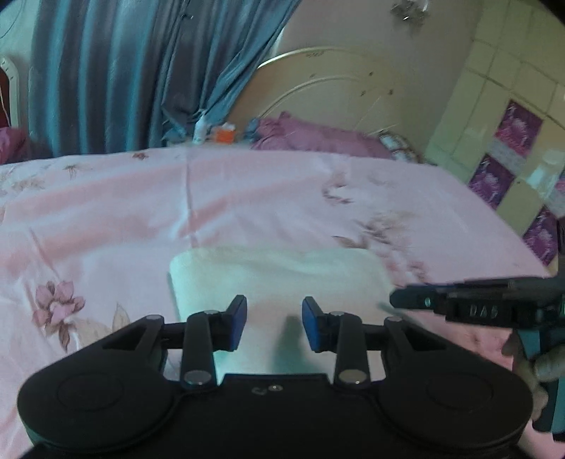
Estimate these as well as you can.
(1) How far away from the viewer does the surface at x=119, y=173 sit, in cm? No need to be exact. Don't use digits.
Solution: Twenty-eight centimetres
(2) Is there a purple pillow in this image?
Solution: Yes
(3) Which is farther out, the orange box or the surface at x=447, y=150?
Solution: The surface at x=447, y=150
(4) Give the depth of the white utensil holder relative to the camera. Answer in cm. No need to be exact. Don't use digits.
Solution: Not in the image
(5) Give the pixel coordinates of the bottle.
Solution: x=200, y=129
